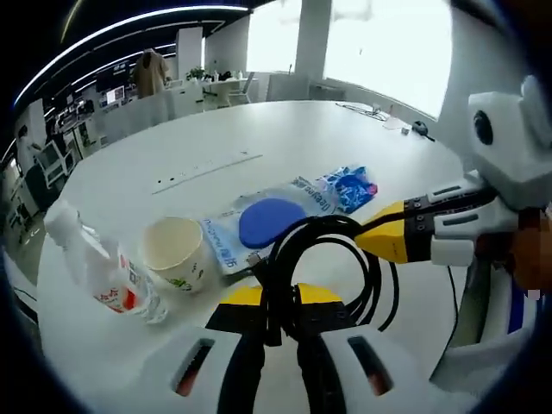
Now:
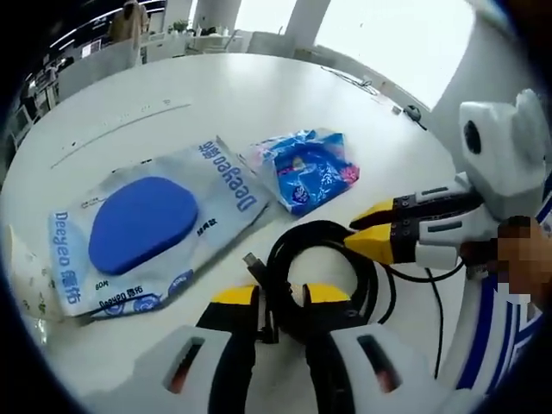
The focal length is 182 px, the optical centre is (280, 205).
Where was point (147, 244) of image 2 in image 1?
[282, 228]
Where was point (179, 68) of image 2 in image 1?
[230, 121]
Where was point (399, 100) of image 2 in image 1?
[407, 118]
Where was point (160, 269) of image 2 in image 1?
hidden
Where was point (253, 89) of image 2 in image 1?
[298, 139]
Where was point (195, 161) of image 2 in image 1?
[293, 189]
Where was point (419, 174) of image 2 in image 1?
[423, 182]
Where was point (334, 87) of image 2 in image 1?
[351, 124]
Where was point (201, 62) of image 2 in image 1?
[244, 115]
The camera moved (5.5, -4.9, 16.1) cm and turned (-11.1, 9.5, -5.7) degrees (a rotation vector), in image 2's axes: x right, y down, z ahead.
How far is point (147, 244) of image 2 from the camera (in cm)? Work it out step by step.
Same point in image 1: (282, 228)
Lens distortion: too large to triangulate
Depth ≈ 10.6 cm
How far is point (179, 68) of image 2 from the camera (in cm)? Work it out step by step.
Same point in image 1: (230, 121)
Lens distortion: too large to triangulate
Depth ≈ 38.4 cm
